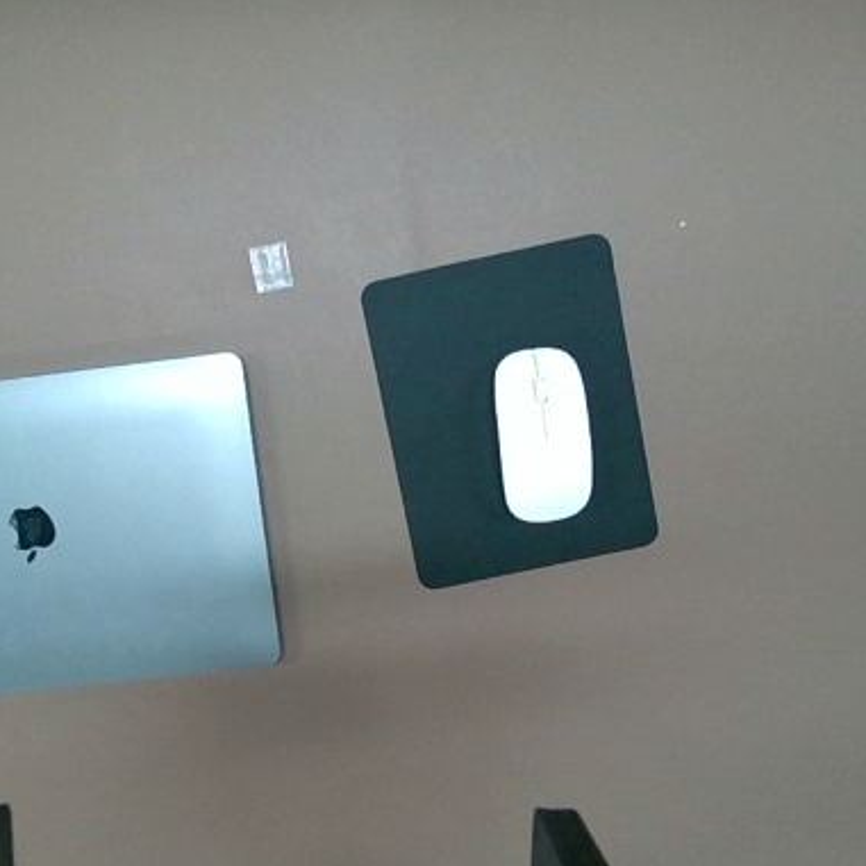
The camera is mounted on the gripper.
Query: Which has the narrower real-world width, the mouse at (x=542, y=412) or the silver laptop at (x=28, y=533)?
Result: mouse
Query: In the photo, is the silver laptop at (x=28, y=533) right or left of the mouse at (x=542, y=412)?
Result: left
